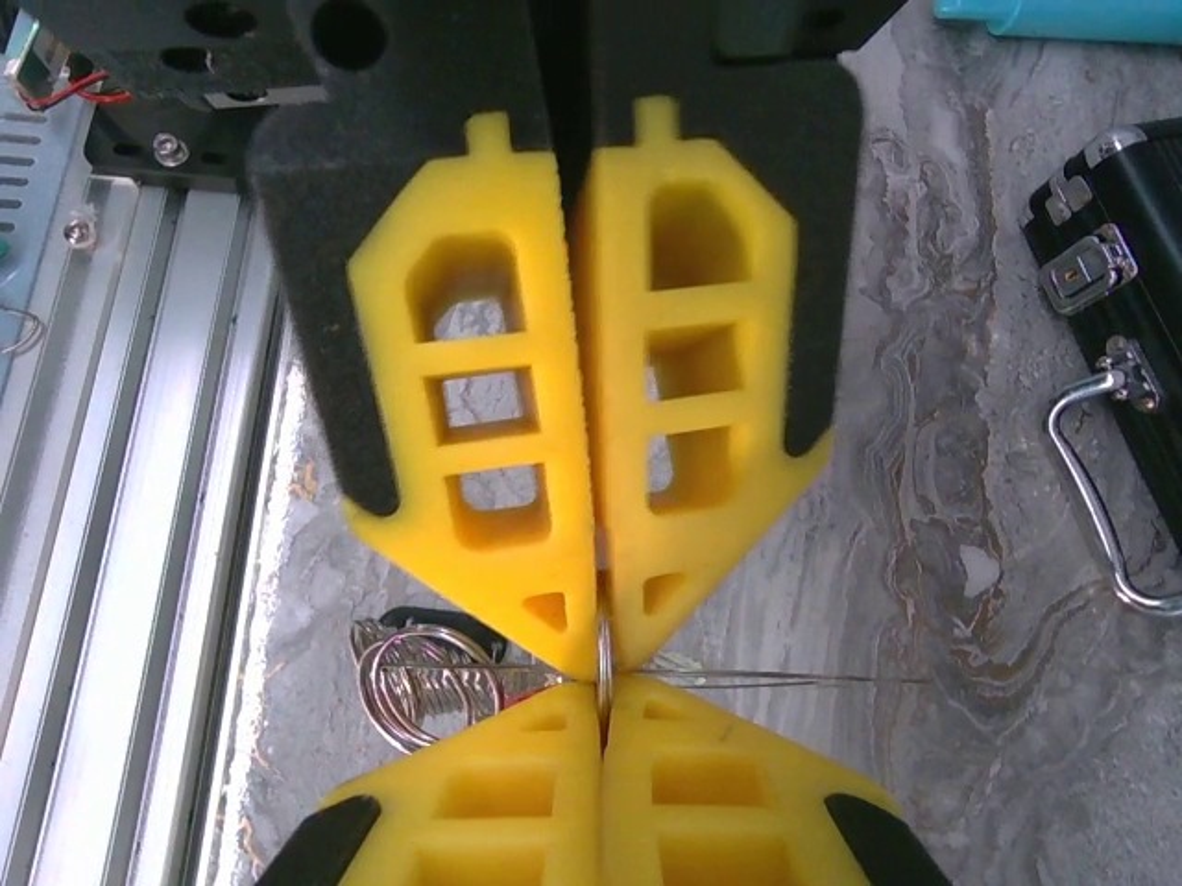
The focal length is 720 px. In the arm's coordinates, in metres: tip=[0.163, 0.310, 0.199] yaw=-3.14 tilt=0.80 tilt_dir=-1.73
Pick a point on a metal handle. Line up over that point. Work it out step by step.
Metal handle: at (1110, 379)
Going straight down, the gripper lands at: (519, 707)
Error right in the picture: about 0.247 m
Error up in the picture: about 0.128 m
Picture right, in the arm's axes = (cos(yaw), sin(yaw)) = (cos(-3.14), sin(-3.14)) = (-1.000, -0.002)
Picture up, in the arm's axes = (-sin(yaw), cos(yaw)) = (0.002, -1.000)
Move = error right * picture right + error up * picture up = 0.247 * (-1.000, -0.002) + 0.128 * (0.002, -1.000) = (-0.247, -0.128) m
New position = tip + move = (0.163, 0.310) + (-0.247, -0.128) = (-0.084, 0.182) m
Length of the move = sqrt((-0.247)^2 + (-0.128)^2) = 0.278 m
Lined up before the move (within 0.02 m)? 0.278 >= 0.02, so no
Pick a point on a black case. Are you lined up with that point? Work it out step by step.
Black case: at (1101, 226)
Going straight down, the gripper lands at: (519, 707)
Error right in the picture: about 0.242 m
Error up in the picture: about 0.191 m
Picture right, in the arm's axes = (cos(yaw), sin(yaw)) = (cos(-3.14), sin(-3.14)) = (-1.000, -0.002)
Picture up, in the arm's axes = (-sin(yaw), cos(yaw)) = (0.002, -1.000)
Move = error right * picture right + error up * picture up = 0.242 * (-1.000, -0.002) + 0.191 * (0.002, -1.000) = (-0.242, -0.191) m
New position = tip + move = (0.163, 0.310) + (-0.242, -0.191) = (-0.079, 0.119) m
Length of the move = sqrt((-0.242)^2 + (-0.191)^2) = 0.308 m
Lined up (within 0.02 m)? 0.308 >= 0.02, so no
